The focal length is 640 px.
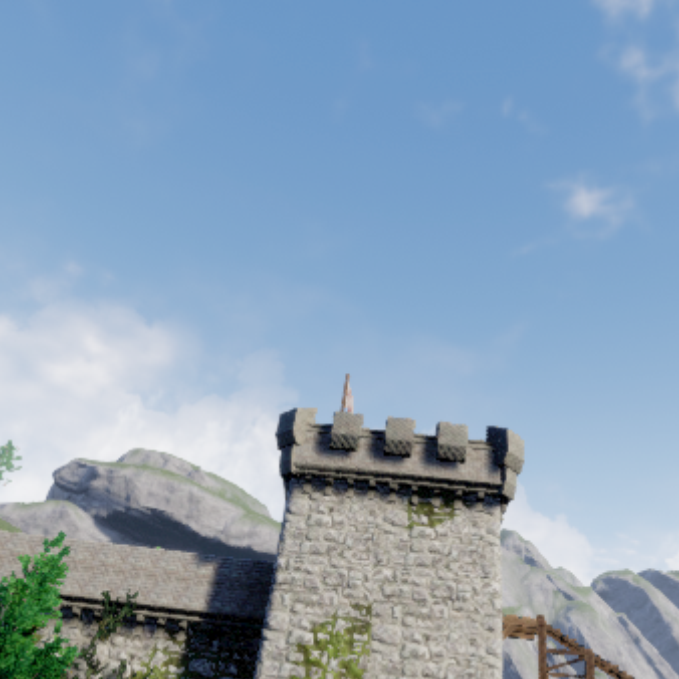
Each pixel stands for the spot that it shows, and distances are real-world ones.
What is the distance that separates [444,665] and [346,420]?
11336 mm

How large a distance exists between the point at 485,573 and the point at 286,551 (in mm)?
8754

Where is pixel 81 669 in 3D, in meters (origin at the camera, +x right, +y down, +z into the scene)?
(-11.31, 14.79, 28.70)

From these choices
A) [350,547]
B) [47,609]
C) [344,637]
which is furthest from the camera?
[350,547]

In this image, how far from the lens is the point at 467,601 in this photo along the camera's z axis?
26908 millimetres

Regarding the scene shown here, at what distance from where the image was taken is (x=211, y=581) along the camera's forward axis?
30203 millimetres

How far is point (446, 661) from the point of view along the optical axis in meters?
25.6

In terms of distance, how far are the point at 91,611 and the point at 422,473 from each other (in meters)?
16.7

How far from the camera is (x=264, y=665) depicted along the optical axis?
25.8 meters

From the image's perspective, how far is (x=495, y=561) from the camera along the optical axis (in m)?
27.8

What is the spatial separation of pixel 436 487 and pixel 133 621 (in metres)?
15.3

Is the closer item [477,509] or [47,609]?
[47,609]

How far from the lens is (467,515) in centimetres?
2905

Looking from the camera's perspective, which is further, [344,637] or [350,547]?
[350,547]

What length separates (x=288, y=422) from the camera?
103 feet

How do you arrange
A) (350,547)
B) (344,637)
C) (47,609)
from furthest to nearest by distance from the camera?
(350,547), (344,637), (47,609)

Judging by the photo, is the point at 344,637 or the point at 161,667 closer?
the point at 344,637

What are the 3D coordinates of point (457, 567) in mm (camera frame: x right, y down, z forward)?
(5229, 10124, 27735)

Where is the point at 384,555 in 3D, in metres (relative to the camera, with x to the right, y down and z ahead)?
(2.09, 9.69, 28.14)

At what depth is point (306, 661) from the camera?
25.8m

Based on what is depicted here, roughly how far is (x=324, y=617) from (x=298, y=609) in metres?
1.15

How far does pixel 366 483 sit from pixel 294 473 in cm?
343

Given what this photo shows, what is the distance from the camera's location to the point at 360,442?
30.8 metres
